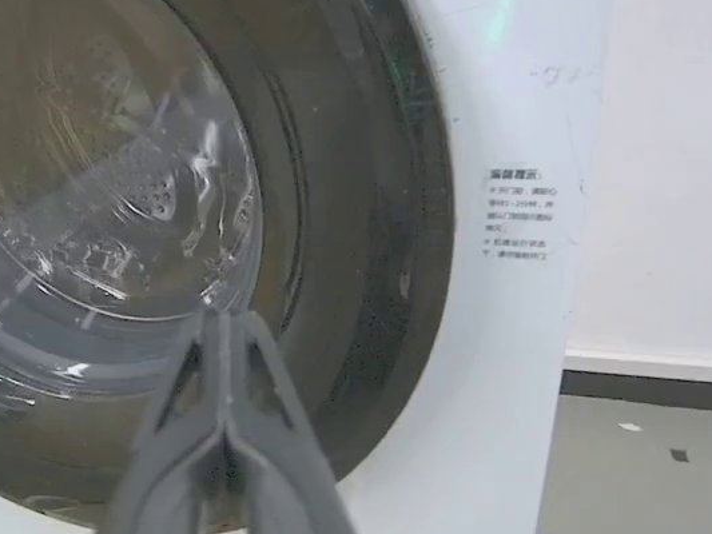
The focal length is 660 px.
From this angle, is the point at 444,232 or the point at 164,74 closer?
the point at 444,232

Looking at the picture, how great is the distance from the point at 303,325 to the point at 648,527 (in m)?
0.603

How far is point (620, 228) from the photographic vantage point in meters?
0.863

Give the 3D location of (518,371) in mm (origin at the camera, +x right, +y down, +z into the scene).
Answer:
(86, 57, 376)

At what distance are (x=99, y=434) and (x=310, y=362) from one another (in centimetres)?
18.4

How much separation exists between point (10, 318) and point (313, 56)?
1.099 feet

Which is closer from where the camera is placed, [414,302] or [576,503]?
[414,302]

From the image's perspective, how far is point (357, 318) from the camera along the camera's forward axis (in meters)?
0.337

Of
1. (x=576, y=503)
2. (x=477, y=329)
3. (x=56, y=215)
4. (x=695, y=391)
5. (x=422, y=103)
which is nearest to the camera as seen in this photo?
(x=422, y=103)

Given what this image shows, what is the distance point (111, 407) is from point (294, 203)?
0.730 ft

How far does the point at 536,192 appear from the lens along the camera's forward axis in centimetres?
33.2

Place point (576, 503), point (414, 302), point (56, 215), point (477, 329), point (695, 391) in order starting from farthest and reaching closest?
point (695, 391) > point (576, 503) > point (56, 215) > point (477, 329) > point (414, 302)

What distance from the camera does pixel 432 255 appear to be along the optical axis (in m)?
0.308

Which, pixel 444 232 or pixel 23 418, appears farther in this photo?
pixel 23 418

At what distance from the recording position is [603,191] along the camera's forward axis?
847 mm

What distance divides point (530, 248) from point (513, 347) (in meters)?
0.058

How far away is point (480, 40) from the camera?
1.006 ft

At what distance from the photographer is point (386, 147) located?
0.293m

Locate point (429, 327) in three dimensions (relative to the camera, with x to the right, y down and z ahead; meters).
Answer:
(0.034, 0.029, 0.324)

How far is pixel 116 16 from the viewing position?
353 mm

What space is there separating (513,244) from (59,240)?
12.04 inches

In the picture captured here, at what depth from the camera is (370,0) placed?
26.3cm

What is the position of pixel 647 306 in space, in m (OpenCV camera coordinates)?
(0.355, 0.051, 0.899)
